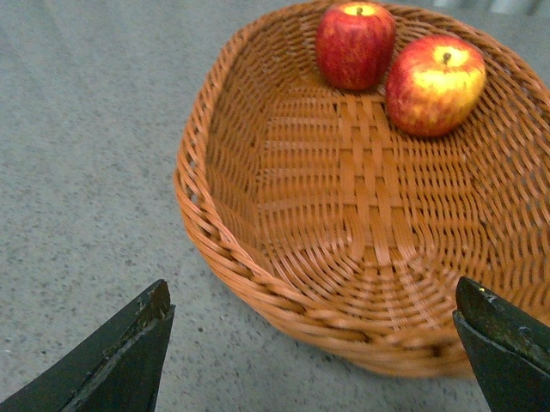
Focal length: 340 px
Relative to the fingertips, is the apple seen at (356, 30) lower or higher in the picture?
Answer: higher
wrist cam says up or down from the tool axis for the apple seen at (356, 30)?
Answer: up
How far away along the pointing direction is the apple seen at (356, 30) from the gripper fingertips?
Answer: 9.3 inches
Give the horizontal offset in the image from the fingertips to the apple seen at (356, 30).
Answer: 2.3 inches to the right
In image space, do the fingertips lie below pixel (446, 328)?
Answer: no
